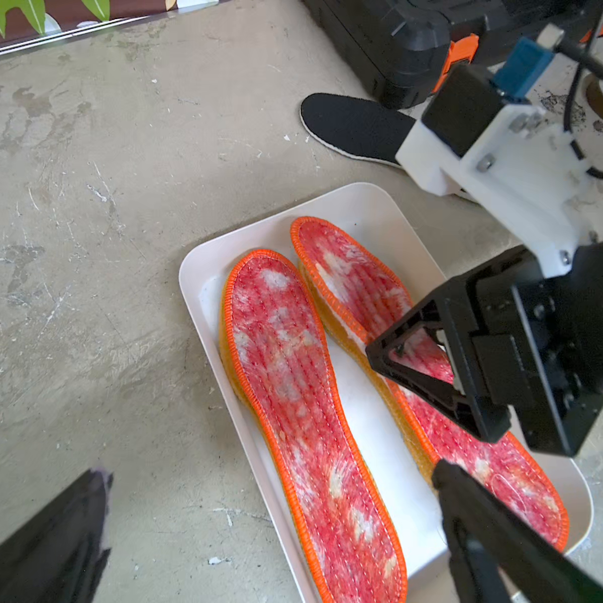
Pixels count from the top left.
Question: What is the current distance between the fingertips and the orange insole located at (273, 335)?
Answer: Roughly 15.9 cm.

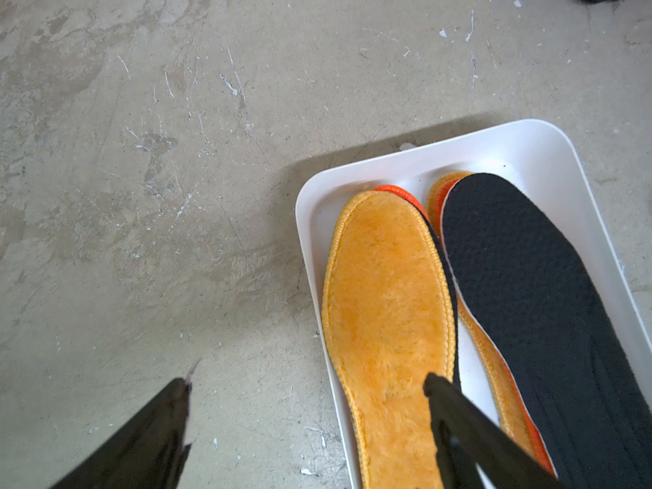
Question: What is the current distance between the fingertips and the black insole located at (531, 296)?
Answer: Roughly 16.5 cm.

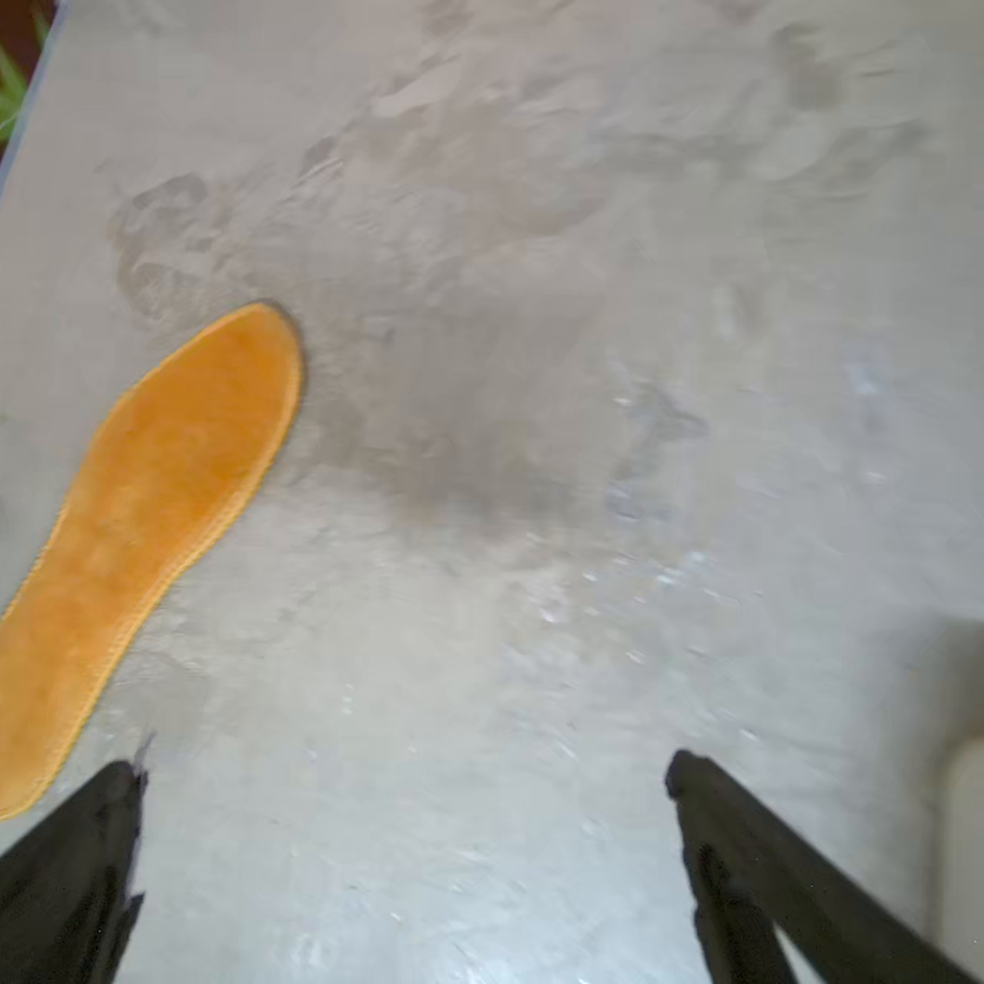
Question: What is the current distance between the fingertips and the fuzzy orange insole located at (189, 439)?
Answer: Roughly 19.7 cm.

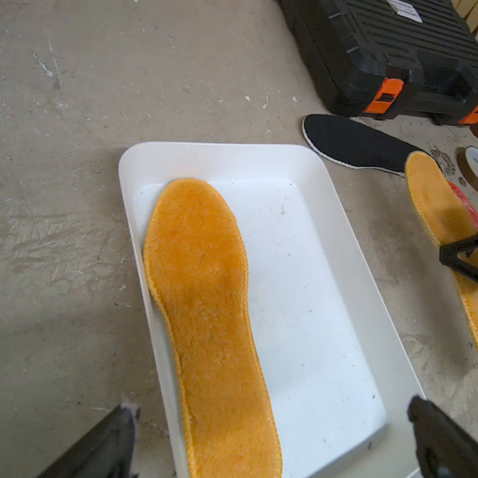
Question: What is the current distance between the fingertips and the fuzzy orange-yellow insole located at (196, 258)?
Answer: Roughly 15.9 cm.

